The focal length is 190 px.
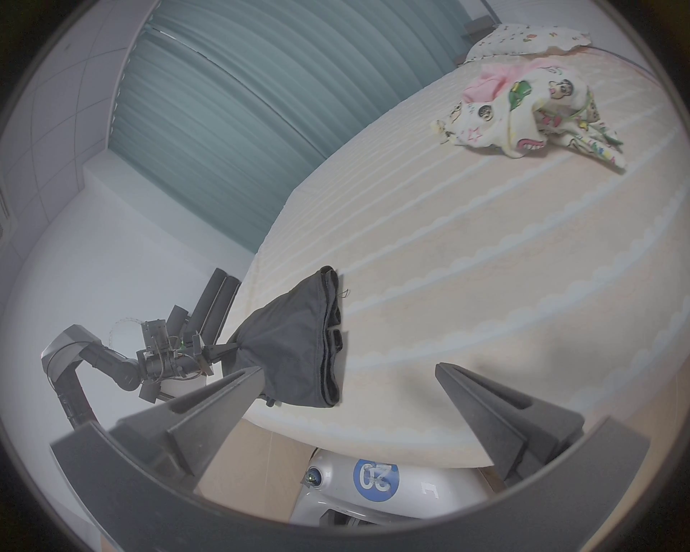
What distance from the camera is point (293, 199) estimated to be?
3.753ft

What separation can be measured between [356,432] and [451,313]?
0.150 meters

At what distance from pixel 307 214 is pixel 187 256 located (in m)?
2.145

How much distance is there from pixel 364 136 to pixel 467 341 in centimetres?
107.0

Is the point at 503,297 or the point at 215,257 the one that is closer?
the point at 503,297

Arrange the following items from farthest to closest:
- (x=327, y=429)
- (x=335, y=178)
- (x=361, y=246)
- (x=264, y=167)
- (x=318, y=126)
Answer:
(x=264, y=167), (x=318, y=126), (x=335, y=178), (x=361, y=246), (x=327, y=429)

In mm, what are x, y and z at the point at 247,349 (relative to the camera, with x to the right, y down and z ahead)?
(-210, 158, 363)

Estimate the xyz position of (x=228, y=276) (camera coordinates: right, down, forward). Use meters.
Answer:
(-1.428, -0.004, 2.068)

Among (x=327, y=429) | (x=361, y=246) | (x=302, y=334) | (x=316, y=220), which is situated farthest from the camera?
(x=316, y=220)

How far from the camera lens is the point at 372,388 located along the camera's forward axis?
0.168m

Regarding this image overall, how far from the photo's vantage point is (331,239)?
0.411 meters

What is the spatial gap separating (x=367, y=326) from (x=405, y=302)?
0.178 ft

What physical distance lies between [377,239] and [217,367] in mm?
656

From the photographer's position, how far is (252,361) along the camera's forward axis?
1.073 ft

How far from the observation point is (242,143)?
52.39 inches

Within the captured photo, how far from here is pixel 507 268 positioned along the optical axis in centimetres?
13.7

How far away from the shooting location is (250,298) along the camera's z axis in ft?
2.030

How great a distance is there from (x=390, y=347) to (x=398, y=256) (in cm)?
11.9

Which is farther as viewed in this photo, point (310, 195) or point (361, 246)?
point (310, 195)

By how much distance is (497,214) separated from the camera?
167 millimetres

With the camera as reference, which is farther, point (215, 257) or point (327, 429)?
point (215, 257)

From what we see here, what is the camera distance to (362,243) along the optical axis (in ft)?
1.045

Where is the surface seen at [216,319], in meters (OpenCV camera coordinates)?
(-1.410, 0.470, 1.774)
